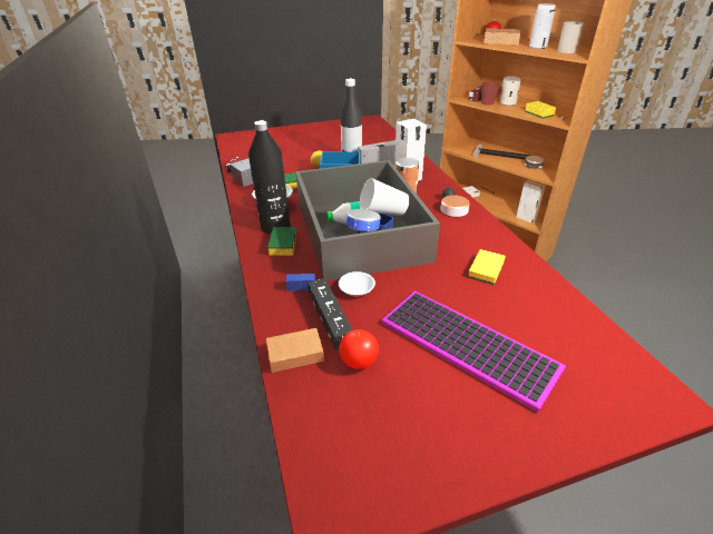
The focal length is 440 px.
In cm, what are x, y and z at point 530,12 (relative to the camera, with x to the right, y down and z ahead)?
(75.2, -109.8, 190.9)

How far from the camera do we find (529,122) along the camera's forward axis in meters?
2.13

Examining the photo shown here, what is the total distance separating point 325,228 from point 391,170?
27.8 cm

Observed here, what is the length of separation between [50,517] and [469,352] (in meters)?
0.73

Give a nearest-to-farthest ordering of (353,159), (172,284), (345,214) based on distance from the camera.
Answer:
(345,214) < (353,159) < (172,284)

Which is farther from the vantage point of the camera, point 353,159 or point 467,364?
point 353,159

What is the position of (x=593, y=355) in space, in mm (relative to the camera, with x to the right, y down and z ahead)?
(483, 181, 904)

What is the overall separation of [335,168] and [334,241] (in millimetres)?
399

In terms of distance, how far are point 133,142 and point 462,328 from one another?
1480mm

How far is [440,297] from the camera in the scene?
1053 millimetres

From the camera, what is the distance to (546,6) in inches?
66.39

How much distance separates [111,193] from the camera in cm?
126.5

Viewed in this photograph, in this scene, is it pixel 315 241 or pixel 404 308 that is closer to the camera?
pixel 404 308

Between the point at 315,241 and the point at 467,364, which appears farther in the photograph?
the point at 315,241

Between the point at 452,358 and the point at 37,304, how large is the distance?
729mm

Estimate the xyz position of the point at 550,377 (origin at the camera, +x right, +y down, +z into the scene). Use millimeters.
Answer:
(369, 210, 839)

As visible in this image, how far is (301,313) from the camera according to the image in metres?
1.02

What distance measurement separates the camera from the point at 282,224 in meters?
1.28

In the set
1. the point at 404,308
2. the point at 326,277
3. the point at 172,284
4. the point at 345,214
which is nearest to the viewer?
the point at 404,308

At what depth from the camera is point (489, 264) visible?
1114 millimetres

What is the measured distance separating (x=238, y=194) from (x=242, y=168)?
9.5 cm

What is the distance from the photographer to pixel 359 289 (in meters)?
1.07

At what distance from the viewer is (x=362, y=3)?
5.995ft
